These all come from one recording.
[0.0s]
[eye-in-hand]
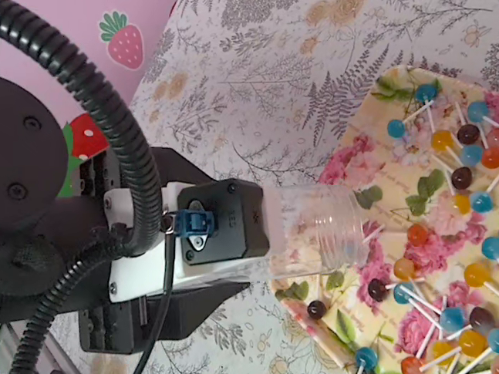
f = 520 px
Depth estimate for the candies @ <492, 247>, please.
The camera is 33.6 cm from the candies @ <492, 247>.
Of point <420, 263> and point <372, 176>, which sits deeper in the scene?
Point <372, 176> is further.
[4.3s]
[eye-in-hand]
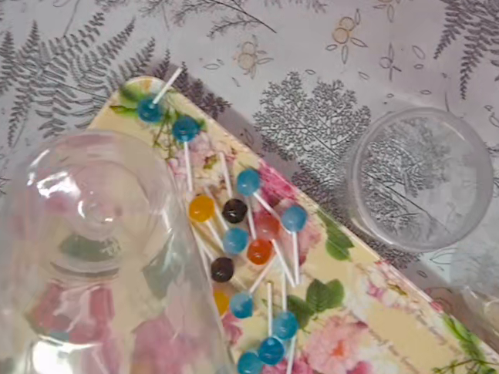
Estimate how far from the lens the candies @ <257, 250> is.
Looks like 31.3 cm.
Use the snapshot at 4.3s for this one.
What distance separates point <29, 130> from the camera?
It's about 33.8 cm away.
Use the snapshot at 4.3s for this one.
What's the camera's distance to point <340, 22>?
Point <340, 22> sits about 32.2 cm away.
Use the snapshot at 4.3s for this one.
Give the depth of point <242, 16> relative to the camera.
The depth is 32.8 cm.
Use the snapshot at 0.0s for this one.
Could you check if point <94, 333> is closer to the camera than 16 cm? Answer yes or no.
no
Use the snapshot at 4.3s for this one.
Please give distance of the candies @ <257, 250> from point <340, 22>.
About 14.2 cm, straight-line.
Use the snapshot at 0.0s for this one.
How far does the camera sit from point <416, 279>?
Approximately 37.5 cm.
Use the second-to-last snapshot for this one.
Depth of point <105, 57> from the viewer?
It's 84.0 cm away.
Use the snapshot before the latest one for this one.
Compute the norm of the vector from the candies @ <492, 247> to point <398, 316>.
That's roughly 8.1 cm.
